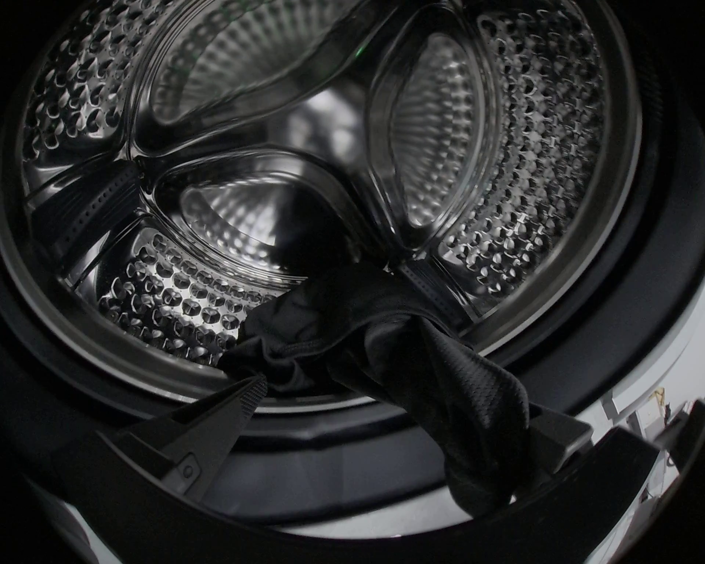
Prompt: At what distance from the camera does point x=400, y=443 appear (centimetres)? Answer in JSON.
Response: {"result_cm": 10.4}

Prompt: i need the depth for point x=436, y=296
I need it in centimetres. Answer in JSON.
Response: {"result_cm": 24.3}

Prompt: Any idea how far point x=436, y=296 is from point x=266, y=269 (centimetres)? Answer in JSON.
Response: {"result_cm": 26.7}

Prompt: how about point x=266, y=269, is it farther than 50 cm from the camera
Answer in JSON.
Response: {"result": false}

